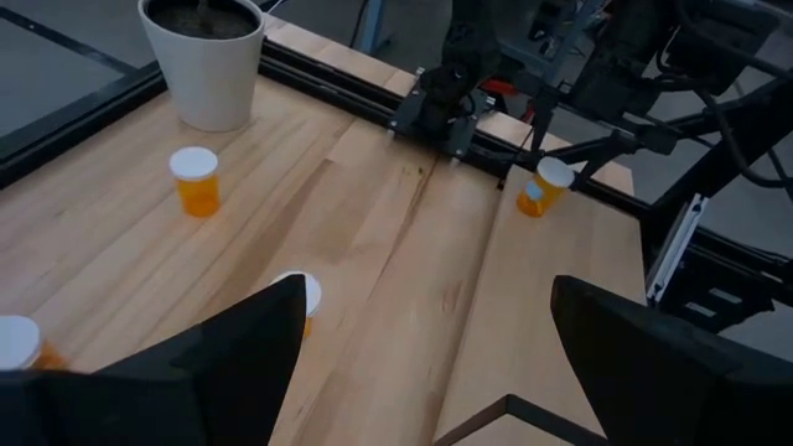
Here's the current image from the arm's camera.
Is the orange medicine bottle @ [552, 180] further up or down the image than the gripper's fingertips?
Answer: Up
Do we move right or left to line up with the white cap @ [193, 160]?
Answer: Left
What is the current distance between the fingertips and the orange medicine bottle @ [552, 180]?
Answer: 422 millimetres
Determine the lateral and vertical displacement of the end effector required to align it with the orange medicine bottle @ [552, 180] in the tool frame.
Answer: Right: 174 millimetres; down: 58 millimetres
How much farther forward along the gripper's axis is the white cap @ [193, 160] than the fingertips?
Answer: 316 millimetres
